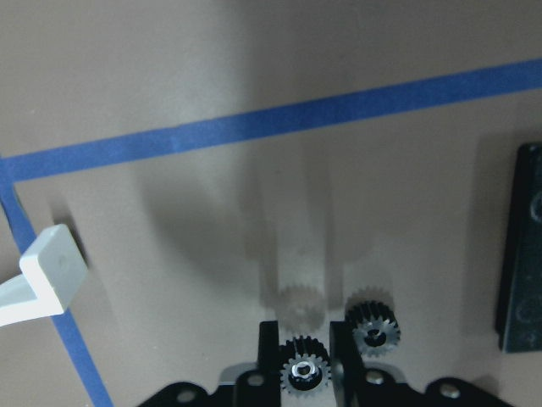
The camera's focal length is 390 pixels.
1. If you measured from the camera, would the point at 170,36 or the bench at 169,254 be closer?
the point at 170,36
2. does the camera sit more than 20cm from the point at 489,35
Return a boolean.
false
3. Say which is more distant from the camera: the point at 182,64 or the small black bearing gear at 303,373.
the small black bearing gear at 303,373
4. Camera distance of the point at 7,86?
13.5cm
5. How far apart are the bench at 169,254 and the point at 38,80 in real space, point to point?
7.8cm
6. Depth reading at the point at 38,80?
13.4cm
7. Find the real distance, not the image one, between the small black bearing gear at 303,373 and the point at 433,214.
8.2cm
